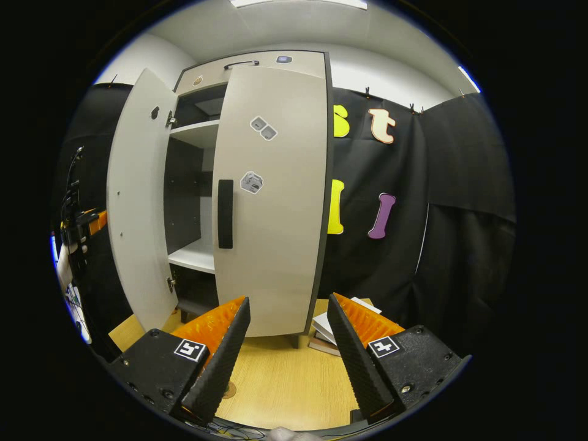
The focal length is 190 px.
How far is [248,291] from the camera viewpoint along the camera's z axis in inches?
16.59

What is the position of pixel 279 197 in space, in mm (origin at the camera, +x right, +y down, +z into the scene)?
(-30, -55, 387)

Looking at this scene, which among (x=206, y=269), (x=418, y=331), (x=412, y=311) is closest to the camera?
(x=418, y=331)

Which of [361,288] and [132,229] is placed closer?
[132,229]

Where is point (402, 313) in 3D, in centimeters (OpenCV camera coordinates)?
(82.2, 74.5, 99.3)

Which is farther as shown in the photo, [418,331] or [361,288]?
[361,288]

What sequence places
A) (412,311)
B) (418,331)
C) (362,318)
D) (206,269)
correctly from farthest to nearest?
(412,311) > (206,269) > (362,318) > (418,331)

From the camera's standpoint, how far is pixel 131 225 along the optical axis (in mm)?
317

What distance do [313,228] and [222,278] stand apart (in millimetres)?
257

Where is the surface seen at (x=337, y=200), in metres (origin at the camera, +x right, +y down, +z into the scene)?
(0.229, -0.120, 0.950)

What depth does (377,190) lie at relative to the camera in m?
0.945

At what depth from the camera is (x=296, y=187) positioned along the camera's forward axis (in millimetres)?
387

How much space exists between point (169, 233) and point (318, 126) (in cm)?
55.6

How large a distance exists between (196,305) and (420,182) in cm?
137.7

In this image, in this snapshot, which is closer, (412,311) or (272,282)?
(272,282)

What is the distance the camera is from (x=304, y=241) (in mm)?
410

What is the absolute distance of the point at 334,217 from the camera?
0.966 m

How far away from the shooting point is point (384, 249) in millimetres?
1005

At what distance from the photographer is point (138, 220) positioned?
1.119 feet

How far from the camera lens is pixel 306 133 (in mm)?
366

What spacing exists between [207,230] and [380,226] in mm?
893

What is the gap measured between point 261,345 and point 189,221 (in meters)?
0.593

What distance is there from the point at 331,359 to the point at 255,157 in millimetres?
722
